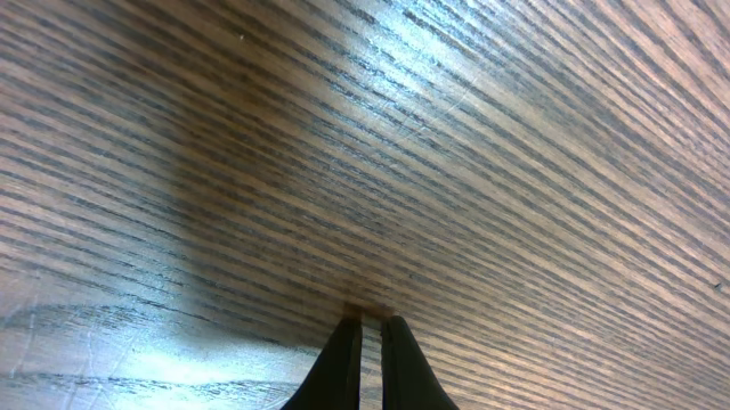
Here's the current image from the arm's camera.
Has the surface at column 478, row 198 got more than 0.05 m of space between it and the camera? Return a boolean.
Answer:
true
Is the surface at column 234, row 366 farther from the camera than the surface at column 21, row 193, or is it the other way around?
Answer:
the surface at column 234, row 366
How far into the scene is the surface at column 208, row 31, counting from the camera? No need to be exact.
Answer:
~0.07 m
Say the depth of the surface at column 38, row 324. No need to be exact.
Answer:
~0.08 m
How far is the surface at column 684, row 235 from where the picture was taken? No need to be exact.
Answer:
~0.11 m
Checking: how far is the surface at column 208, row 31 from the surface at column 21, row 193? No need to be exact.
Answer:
~0.05 m
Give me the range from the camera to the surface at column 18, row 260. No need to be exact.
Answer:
~0.07 m
